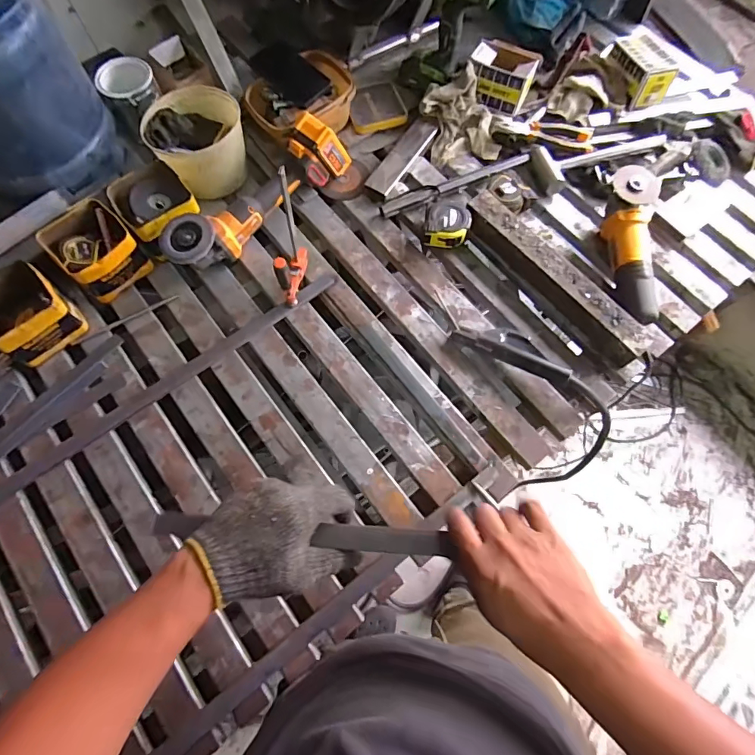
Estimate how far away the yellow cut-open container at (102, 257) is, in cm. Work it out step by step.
Edges: (65, 213), (126, 288)
True size across the line of sight ≈ 16.9 cm
Size in the image = √((126 - 65)² + (288 - 213)²) = 97 px
Focal length ≈ 430 px
Distance from the camera = focal length × true size / size in the image = 430 × 16.9 / 97 = 74.9 cm
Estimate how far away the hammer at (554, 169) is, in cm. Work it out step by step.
Edges: (529, 152), (666, 141)
True size across the line of sight ≈ 27.5 cm
Size in the image = √((666 - 529)² + (152 - 141)²) = 137 px
Distance from the camera = focal length × true size / size in the image = 430 × 27.5 / 137 = 86.3 cm
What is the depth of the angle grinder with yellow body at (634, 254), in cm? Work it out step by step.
Edges: (637, 164), (634, 318)
True size across the line of sight ≈ 27.5 cm
Size in the image = √((637 - 634)² + (318 - 164)²) = 154 px
Distance from the camera = focal length × true size / size in the image = 430 × 27.5 / 154 = 76.8 cm
